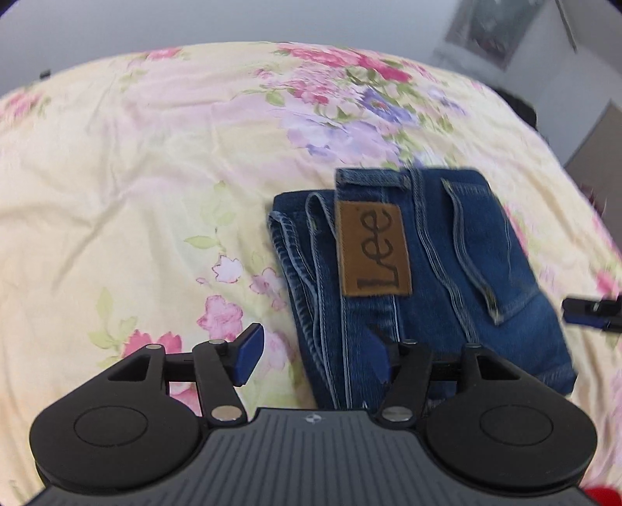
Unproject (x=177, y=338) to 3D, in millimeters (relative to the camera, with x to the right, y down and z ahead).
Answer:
(-91, 52, 177)

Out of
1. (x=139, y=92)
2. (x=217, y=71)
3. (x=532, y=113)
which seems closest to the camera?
(x=139, y=92)

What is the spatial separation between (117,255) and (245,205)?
0.390 ft

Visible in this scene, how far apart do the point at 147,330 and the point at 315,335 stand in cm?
11.7

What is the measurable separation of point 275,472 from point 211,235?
20.4 cm

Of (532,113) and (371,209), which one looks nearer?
(371,209)

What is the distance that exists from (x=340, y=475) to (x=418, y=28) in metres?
2.122

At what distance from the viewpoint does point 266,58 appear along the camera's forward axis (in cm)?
41.6

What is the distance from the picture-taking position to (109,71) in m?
0.336

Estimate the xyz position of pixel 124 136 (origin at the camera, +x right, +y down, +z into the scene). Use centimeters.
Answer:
(-21.2, -14.0, 25.6)

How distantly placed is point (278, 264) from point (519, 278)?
0.774ft

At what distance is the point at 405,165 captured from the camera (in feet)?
1.072

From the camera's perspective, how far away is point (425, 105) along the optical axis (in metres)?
0.434

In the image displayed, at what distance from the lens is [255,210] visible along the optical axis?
24.7 centimetres

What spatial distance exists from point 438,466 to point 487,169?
1.501ft

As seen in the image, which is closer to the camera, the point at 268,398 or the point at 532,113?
the point at 268,398

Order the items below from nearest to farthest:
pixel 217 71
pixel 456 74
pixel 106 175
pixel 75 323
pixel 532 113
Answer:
pixel 75 323 < pixel 106 175 < pixel 217 71 < pixel 456 74 < pixel 532 113

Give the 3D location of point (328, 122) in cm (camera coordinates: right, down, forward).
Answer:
(2.0, -17.2, 33.5)

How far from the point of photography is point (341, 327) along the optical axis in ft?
0.635

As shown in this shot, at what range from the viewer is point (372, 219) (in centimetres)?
21.9

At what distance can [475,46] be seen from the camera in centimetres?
148.0

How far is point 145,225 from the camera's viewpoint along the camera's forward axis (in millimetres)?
212

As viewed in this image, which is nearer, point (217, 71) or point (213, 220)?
point (213, 220)
